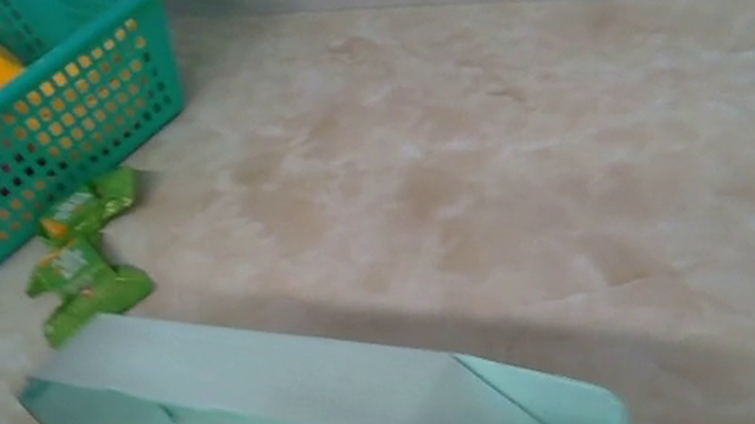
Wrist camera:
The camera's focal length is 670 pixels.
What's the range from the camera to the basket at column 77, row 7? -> 58.4 cm
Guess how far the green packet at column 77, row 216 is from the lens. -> 45.6 cm
